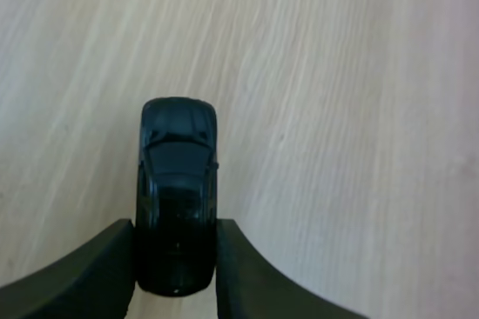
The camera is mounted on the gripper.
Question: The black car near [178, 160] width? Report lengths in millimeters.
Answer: Just about 26 millimeters.

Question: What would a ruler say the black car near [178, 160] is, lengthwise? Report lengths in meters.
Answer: 0.067 meters end to end.

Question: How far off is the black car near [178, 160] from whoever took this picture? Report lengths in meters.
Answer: Around 0.112 meters.

